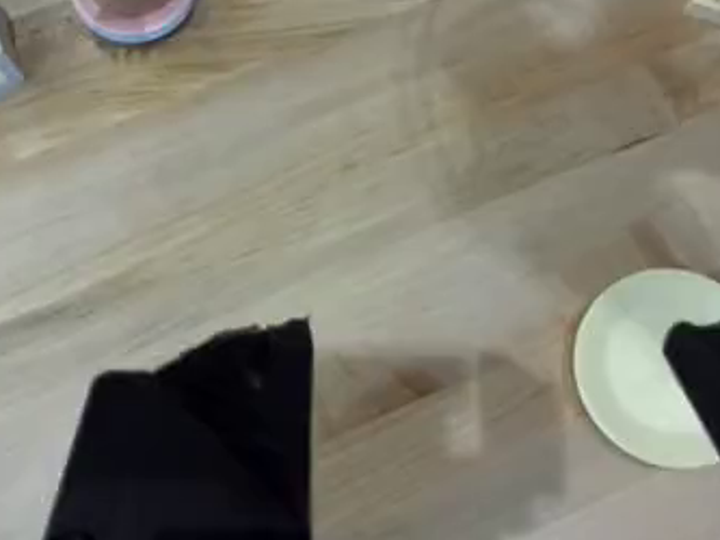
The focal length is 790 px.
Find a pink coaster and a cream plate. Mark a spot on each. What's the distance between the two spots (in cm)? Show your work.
Pink coaster: at (137, 29), depth ≈ 48.4 cm
Cream plate: at (636, 405), depth ≈ 45.4 cm
Offset across the image ≈ 37.1 cm
Depth offset = 48.4 - 45.4 = 3.0 cm
Distance = √(offset across the image² + depth offset²) = √(37.1² + 3.0²) = 37.2 cm
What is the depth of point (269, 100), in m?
0.494
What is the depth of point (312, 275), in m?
0.472
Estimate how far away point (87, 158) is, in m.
0.485
